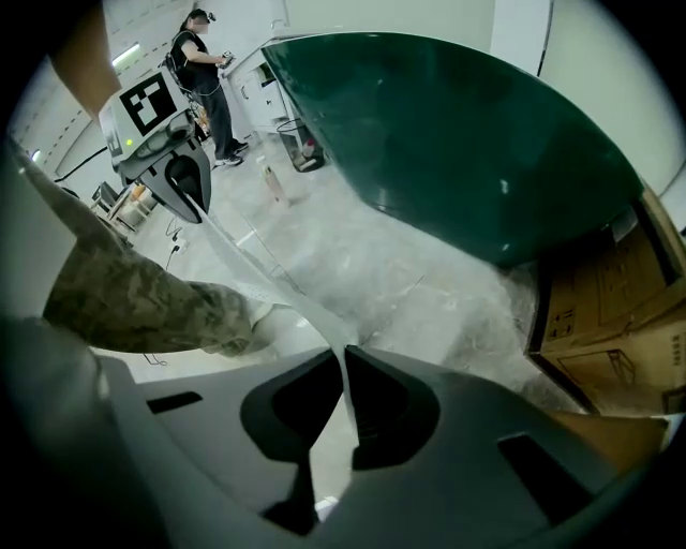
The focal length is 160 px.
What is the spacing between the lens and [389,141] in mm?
343

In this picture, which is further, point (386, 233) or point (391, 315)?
point (386, 233)

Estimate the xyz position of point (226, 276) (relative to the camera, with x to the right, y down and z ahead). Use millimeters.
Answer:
(-503, 37, 602)

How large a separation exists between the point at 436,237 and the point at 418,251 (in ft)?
0.335

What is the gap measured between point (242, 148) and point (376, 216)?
1.643m

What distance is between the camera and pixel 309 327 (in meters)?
0.473

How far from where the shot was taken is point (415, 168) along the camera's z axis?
37.1 centimetres

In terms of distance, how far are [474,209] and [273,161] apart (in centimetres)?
124.1

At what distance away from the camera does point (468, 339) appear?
0.399 m

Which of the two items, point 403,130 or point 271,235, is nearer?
point 403,130

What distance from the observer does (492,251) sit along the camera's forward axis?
42.6 centimetres

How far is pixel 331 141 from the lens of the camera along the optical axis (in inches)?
17.61

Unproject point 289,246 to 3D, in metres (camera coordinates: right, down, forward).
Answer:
(-0.219, -0.085, 0.623)

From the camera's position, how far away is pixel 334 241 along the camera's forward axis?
0.606 meters

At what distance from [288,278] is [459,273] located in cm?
59.6

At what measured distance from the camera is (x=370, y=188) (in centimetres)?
55.8

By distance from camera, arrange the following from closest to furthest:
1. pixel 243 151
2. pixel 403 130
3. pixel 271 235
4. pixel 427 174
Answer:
pixel 403 130 < pixel 427 174 < pixel 271 235 < pixel 243 151
